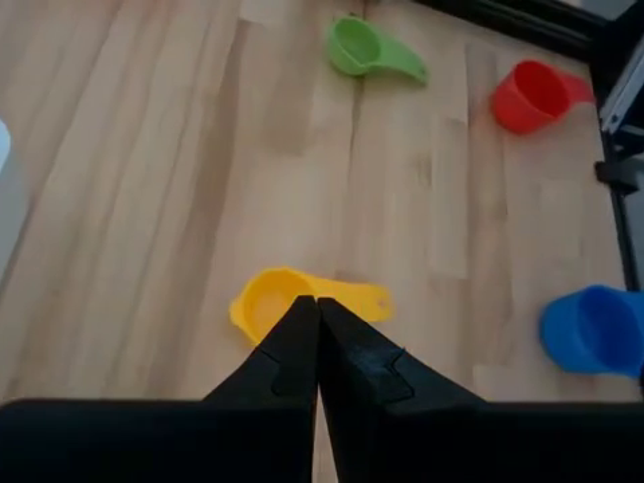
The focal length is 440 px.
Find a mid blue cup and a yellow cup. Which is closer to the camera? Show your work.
Mid blue cup: at (601, 321), depth ≈ 42.4 cm
Yellow cup: at (271, 293), depth ≈ 34.7 cm
Comparison: 34.7 < 42.4
Closer: yellow cup
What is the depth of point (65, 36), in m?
0.402
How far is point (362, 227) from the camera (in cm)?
41.3
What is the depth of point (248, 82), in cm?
43.7
